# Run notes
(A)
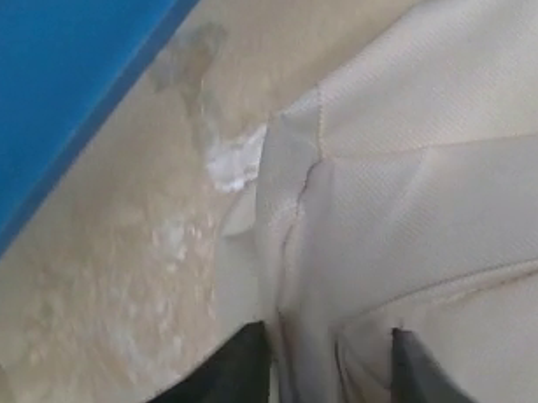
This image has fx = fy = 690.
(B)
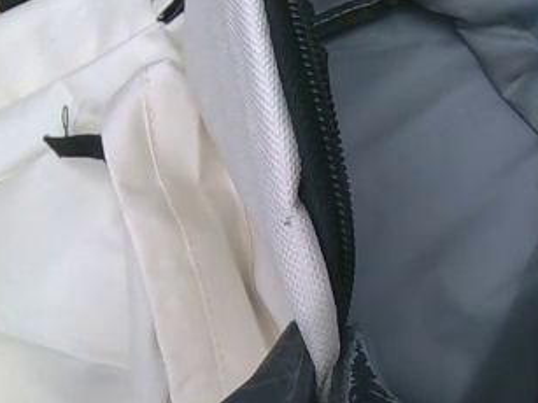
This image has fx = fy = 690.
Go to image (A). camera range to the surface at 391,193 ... 168 millimetres.
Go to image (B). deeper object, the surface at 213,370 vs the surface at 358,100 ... The surface at 358,100.
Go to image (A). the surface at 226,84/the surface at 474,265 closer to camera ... The surface at 474,265.
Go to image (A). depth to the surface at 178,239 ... 239 millimetres.
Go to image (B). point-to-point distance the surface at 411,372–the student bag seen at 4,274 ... 192 millimetres.
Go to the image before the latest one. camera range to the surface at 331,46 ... 219 millimetres.
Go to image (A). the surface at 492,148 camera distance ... 168 millimetres.
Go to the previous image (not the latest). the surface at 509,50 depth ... 167 millimetres.
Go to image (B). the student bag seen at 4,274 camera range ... 325 millimetres.
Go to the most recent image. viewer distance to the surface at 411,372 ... 319 millimetres.
